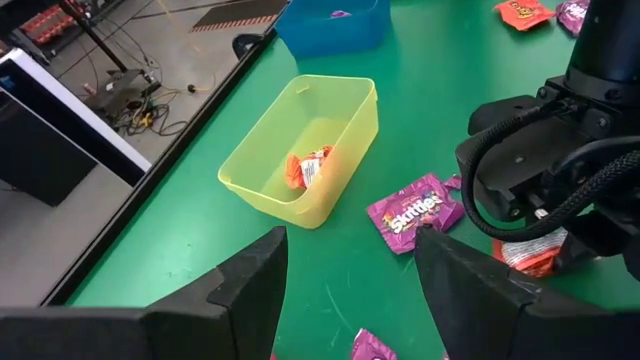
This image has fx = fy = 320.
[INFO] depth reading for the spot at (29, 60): 130.5 cm
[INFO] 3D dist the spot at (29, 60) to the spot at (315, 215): 161.9 cm
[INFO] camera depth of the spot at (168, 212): 46.3 cm
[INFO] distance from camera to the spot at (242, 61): 64.5 cm
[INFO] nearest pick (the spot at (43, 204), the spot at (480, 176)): the spot at (480, 176)
